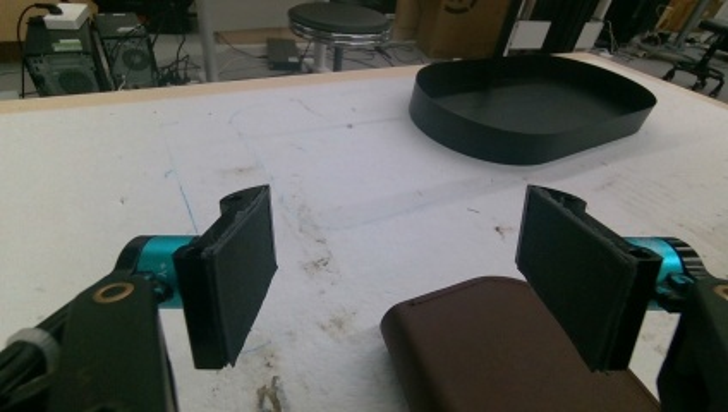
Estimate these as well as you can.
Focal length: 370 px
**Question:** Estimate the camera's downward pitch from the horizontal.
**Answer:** around 39°

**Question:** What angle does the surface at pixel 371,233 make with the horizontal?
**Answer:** around 0°

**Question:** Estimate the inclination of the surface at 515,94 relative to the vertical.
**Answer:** around 89°

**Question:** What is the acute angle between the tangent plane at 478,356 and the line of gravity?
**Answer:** around 89°

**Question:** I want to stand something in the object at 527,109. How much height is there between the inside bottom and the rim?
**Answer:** around 1in

